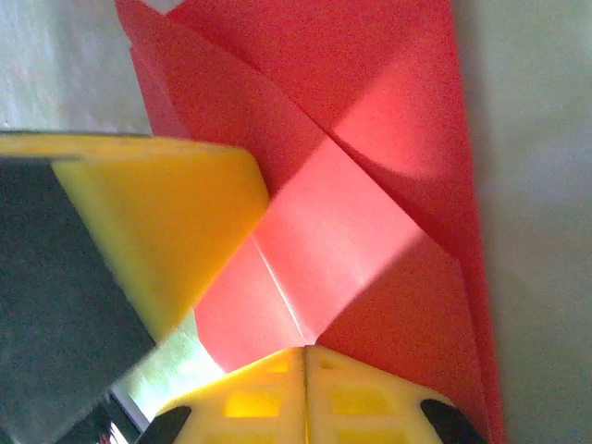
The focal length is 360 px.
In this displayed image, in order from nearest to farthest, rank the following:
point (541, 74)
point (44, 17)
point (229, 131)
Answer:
point (541, 74) → point (229, 131) → point (44, 17)

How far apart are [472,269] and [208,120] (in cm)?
7.0

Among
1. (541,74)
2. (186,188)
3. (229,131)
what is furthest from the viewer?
(229,131)

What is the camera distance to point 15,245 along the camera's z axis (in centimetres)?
5.3

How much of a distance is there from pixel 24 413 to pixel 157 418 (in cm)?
2.4

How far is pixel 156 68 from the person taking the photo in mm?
101

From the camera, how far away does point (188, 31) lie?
0.286 ft

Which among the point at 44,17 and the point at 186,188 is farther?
the point at 44,17

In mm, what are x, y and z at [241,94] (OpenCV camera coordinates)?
(-13, -29, 81)

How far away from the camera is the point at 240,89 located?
0.080 meters

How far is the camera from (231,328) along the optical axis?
121 millimetres

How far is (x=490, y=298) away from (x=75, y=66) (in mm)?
173

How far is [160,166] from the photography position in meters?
0.062

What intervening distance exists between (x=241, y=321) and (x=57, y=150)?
0.240ft

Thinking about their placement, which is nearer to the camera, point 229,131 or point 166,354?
point 229,131

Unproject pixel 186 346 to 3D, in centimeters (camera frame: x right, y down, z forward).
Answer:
(-4.8, 5.3, 15.3)

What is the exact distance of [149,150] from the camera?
0.215 ft

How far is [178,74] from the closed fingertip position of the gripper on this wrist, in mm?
82

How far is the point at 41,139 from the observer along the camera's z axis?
3.05 inches

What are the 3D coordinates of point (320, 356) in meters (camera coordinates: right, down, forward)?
(0.005, 0.031, 0.083)

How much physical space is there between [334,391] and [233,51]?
7.5 cm

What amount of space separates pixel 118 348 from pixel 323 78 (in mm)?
61

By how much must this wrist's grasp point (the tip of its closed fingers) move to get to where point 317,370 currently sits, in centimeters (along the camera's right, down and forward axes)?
(0.2, -0.5, -1.7)

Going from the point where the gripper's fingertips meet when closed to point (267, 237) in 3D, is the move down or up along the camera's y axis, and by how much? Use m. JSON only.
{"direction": "up", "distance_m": 0.033}

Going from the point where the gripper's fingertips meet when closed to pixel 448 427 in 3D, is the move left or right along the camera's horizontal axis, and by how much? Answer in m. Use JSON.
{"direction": "right", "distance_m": 0.022}

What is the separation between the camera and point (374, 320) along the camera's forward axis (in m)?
0.074
